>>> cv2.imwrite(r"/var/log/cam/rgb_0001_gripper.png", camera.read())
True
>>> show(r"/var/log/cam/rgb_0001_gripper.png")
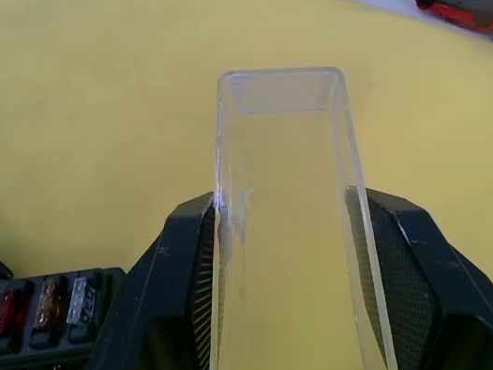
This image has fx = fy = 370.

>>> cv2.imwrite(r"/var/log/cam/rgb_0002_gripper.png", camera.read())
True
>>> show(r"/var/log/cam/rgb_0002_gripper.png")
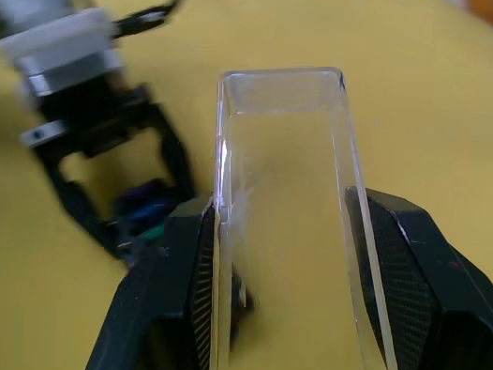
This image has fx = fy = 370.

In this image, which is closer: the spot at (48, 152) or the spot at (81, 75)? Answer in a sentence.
That would be the spot at (81, 75).
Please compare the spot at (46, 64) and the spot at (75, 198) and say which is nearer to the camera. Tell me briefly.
The spot at (46, 64).
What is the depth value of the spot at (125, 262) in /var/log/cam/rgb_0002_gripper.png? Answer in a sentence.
I'd estimate 205 mm.
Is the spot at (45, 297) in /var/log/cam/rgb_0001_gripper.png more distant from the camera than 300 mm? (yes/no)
No
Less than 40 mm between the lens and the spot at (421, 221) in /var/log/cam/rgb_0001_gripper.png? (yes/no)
No
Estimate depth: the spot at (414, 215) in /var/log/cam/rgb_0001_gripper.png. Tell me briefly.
72 mm or so.
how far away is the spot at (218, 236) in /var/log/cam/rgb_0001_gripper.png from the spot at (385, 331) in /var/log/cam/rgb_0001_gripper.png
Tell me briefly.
Around 39 mm, point to point.
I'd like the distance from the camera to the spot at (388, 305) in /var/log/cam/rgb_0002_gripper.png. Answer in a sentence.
That's 72 mm.
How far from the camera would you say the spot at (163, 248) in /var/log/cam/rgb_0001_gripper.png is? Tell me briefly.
Depth: 68 mm.
